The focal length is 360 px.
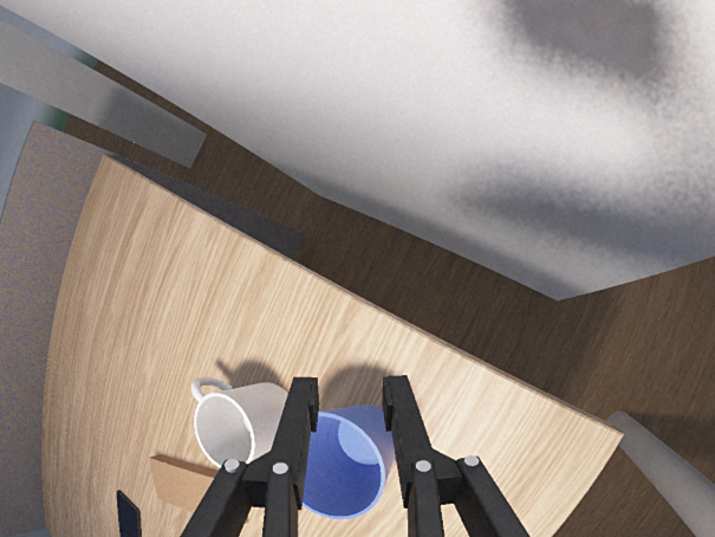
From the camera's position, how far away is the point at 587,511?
0.86 m

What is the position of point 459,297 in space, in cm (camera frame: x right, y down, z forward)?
(34.1, 9.8, 115.8)

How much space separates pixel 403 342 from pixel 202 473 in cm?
30.4

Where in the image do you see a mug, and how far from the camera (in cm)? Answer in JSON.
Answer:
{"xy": [229, 425], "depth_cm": 34.4}

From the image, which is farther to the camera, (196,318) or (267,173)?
(267,173)

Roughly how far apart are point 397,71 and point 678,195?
0.737 feet

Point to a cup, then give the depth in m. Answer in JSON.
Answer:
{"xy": [348, 461], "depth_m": 0.308}

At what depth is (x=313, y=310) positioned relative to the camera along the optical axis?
35.5cm

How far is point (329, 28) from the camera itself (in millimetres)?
208

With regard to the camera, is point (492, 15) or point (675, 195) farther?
point (675, 195)

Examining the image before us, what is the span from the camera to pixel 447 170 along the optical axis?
0.41 metres

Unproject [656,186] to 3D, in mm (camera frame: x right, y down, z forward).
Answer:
(210, -56, 183)

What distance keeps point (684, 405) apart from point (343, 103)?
1382mm

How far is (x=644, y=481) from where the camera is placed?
0.80 m

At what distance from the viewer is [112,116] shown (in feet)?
4.05

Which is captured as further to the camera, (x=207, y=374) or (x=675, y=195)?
(x=207, y=374)

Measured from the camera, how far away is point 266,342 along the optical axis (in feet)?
1.22

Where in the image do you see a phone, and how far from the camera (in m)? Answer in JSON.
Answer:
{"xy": [129, 521], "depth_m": 0.438}

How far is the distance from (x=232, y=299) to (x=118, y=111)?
57.85 inches

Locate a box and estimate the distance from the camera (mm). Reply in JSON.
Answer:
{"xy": [181, 481], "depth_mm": 372}

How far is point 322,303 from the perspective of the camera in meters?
0.35
